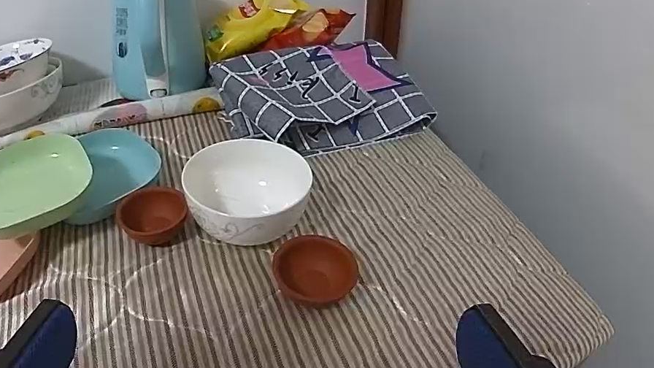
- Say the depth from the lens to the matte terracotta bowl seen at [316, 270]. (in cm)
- approximately 39.5 centimeters
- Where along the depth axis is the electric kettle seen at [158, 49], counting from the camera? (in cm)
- approximately 55.9 centimeters
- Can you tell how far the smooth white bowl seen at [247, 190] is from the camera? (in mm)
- approximately 464 millimeters
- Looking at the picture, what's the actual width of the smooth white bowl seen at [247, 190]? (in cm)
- approximately 11.9 centimeters
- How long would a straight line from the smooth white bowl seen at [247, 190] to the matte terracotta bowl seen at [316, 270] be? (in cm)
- approximately 11.7 centimeters
